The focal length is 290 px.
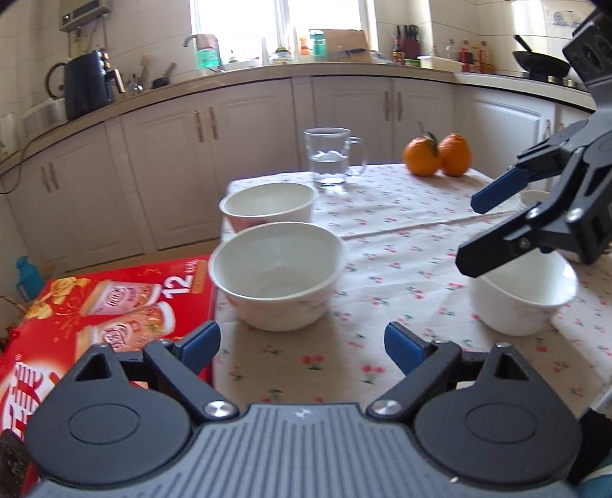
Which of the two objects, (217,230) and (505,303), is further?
(217,230)

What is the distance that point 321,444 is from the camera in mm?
44

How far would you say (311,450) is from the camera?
43 mm

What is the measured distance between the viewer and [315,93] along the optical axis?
1064 mm

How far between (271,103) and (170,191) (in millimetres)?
581

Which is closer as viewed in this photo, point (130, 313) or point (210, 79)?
point (130, 313)

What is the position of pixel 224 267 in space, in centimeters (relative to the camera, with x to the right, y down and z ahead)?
(-6.5, 0.8, 23.0)

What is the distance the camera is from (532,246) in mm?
100

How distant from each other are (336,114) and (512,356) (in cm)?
125.6

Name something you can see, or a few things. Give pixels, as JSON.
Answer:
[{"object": "glass mug", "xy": [329, 157]}]

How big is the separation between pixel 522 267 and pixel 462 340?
0.115 m

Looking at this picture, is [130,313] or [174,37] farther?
[174,37]

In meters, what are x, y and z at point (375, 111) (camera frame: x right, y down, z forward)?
(0.334, -0.667, 1.154)

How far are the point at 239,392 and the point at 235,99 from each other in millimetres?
1139

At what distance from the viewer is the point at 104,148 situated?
0.961m

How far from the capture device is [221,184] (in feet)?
3.924

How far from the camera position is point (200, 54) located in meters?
1.207

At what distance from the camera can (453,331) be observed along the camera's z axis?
20.5cm
